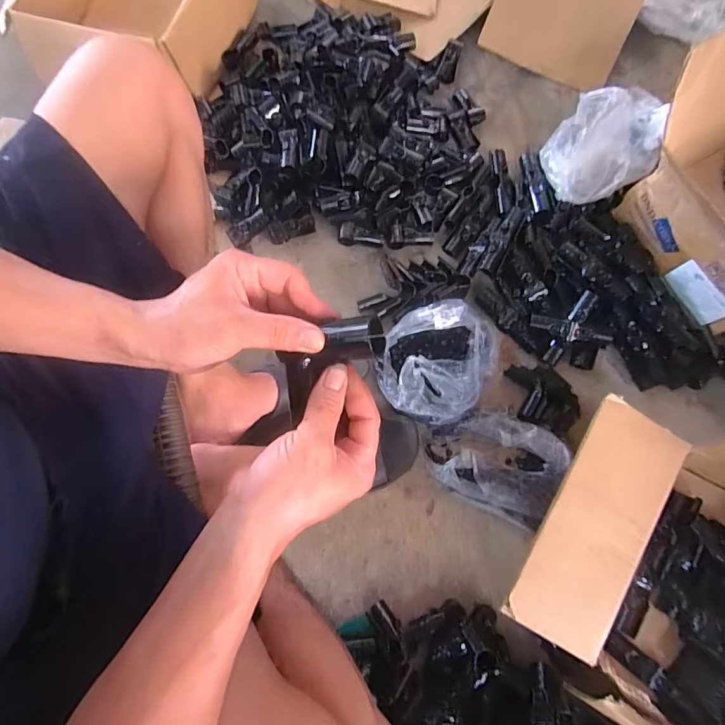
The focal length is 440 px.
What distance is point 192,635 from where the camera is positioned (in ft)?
0.900

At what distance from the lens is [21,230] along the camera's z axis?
0.434 meters

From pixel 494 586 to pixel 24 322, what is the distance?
65.8 cm

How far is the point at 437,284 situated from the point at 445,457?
27.9 centimetres

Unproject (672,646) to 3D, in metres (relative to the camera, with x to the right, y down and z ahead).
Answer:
(0.423, 0.388, 0.607)

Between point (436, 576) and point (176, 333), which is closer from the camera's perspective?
point (176, 333)

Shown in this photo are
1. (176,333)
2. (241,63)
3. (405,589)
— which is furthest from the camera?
(241,63)

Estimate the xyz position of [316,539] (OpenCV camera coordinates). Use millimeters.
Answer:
(-70, 268, 673)

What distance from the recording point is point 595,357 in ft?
2.388

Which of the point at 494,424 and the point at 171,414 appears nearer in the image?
the point at 171,414

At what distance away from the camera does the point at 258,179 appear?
745 mm

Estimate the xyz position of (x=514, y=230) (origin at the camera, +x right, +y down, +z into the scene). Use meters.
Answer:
(0.259, -0.224, 0.759)

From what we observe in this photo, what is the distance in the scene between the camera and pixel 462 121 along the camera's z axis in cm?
83.5

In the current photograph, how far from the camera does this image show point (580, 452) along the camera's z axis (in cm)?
56.9

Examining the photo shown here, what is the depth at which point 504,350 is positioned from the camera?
2.484 feet

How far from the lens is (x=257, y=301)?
1.125ft

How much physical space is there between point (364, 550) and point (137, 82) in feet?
2.118

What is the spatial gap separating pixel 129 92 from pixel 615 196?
756mm

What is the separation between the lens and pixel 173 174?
1.609 ft

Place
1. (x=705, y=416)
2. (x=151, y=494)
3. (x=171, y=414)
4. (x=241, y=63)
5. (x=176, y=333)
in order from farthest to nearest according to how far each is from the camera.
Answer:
(x=241, y=63) > (x=705, y=416) > (x=171, y=414) > (x=151, y=494) > (x=176, y=333)

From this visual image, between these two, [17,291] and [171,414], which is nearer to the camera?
[17,291]

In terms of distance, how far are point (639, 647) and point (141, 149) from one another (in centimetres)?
88.0

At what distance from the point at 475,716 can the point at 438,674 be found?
6.2 cm
